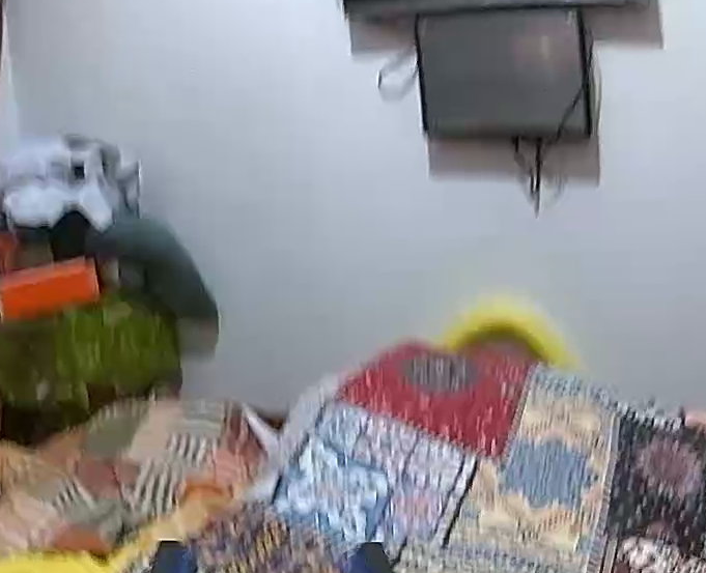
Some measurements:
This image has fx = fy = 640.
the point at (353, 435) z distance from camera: 0.79 m
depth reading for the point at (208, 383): 2.02 m
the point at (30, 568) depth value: 0.58 m
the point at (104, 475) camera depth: 1.10 m
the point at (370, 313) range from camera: 1.74 m
